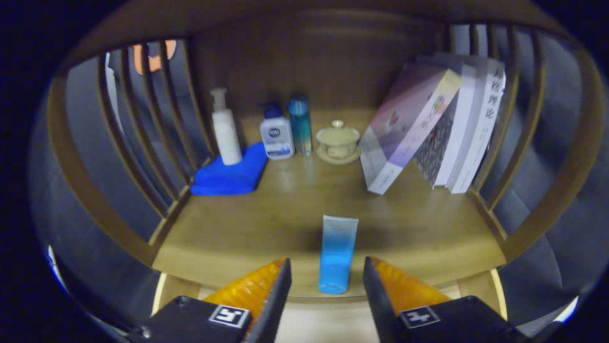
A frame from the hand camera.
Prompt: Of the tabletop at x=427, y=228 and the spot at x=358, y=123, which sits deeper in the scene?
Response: the spot at x=358, y=123

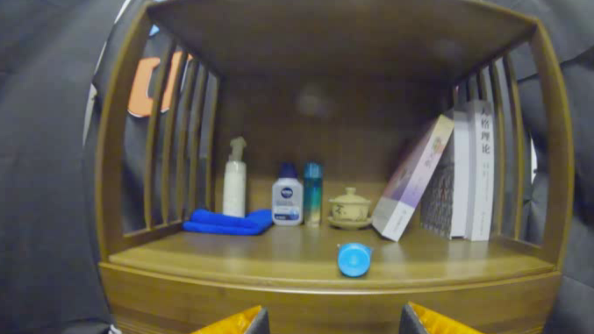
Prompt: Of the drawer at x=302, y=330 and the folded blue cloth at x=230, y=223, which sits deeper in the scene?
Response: the folded blue cloth

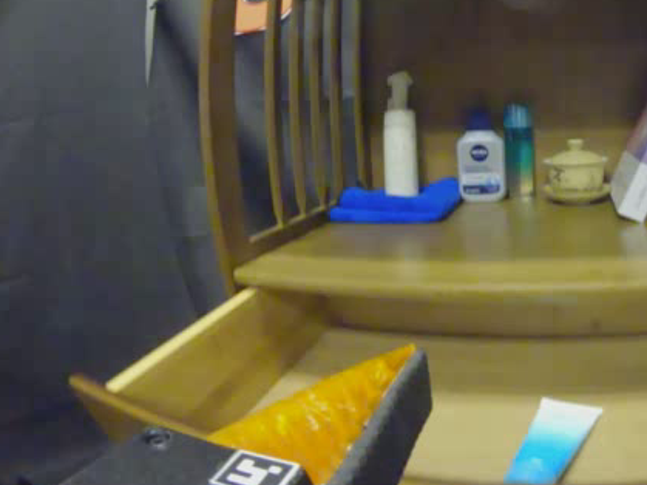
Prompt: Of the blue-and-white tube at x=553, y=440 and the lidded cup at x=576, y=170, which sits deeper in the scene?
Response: the lidded cup

